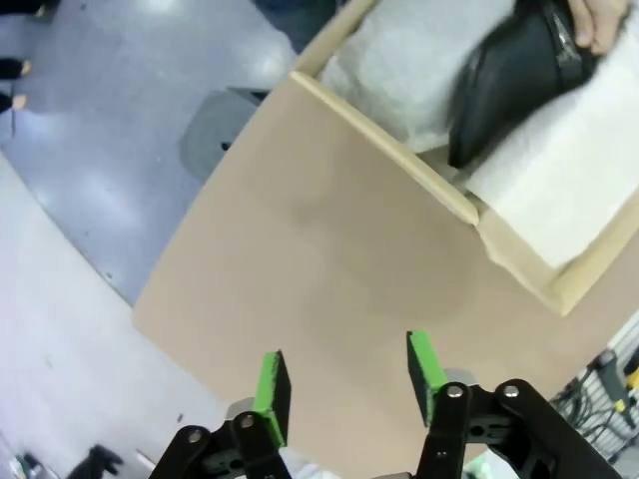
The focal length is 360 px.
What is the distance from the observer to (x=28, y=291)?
1857 mm

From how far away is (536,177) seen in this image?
0.284 m

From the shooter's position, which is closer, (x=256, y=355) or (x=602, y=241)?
(x=602, y=241)

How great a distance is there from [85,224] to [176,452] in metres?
1.932

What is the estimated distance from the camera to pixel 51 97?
146.7 centimetres

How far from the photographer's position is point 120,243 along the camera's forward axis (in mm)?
1591

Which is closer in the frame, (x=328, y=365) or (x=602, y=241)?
(x=602, y=241)

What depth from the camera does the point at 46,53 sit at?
1404 mm

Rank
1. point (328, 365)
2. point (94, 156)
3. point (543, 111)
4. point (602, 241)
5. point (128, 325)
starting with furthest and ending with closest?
point (128, 325), point (94, 156), point (328, 365), point (602, 241), point (543, 111)

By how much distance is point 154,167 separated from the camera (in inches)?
57.22

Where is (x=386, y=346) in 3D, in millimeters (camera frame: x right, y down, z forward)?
(89, 137, 477)

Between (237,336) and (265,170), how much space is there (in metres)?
0.244

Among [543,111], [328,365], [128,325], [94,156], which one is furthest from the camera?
[128,325]

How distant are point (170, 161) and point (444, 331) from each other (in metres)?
1.354

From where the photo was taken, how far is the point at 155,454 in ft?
6.600

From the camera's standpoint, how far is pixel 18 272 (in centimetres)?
183.9

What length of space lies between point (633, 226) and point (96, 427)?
9.902 ft

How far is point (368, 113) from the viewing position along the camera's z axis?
0.341 m

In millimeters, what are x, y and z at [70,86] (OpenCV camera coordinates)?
(-1299, -826, 1429)

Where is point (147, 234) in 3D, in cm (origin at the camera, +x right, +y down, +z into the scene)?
(-80.3, -5.5, 154.5)

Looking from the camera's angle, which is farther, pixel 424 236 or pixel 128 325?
pixel 128 325

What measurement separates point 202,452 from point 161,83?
1605 millimetres

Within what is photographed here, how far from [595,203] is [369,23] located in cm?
32.3
